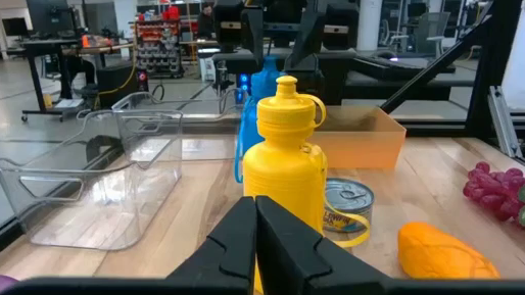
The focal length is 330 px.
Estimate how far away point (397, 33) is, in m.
4.198
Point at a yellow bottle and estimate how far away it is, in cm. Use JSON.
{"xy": [285, 161], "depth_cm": 26.0}
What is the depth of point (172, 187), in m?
0.526
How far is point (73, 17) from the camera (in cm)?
416.5
